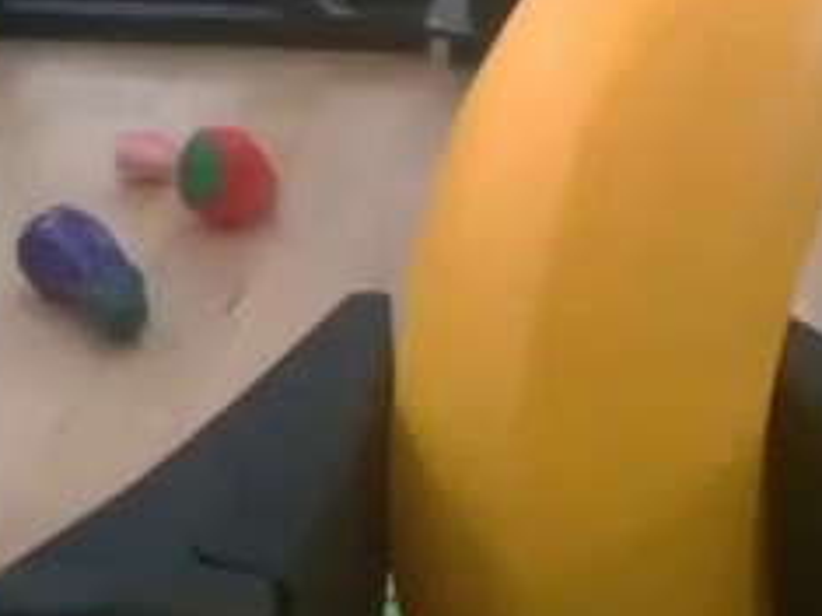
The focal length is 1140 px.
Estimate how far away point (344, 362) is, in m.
0.089
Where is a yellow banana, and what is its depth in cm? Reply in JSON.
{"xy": [673, 85], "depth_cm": 8.1}
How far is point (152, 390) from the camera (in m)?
0.426
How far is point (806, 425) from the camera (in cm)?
8.5
